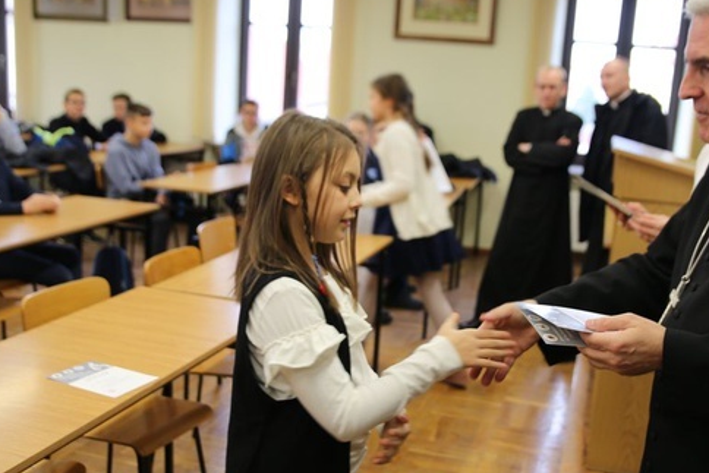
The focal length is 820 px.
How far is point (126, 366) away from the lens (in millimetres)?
2312

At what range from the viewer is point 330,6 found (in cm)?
884

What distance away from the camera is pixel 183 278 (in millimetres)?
3375

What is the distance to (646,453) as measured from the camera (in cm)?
141

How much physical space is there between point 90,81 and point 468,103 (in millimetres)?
4152

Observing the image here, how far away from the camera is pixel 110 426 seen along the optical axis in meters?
2.60

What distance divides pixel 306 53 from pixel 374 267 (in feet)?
15.3

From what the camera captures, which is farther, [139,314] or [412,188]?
[412,188]

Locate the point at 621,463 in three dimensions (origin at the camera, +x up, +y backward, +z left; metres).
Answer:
(-0.84, -2.95, -0.99)

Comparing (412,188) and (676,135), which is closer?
(412,188)

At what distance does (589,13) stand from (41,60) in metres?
5.82

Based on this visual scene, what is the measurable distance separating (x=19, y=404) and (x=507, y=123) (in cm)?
640

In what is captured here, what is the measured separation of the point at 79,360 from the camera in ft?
7.68

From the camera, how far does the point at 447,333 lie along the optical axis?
1.57 m

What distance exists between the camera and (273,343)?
1451 mm

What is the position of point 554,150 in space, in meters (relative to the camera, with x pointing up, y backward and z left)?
(0.50, -4.71, -1.16)

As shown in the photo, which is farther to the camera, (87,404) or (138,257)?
(138,257)

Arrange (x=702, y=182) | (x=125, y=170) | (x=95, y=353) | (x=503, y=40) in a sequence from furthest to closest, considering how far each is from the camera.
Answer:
(x=503, y=40) > (x=125, y=170) > (x=95, y=353) > (x=702, y=182)

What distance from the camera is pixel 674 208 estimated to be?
2954 millimetres

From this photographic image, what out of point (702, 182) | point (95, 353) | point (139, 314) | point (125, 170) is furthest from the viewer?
point (125, 170)

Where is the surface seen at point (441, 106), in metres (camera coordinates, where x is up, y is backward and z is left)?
(1.26, -7.95, -0.85)

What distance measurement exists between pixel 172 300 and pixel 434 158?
7.30ft

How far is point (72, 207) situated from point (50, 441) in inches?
135
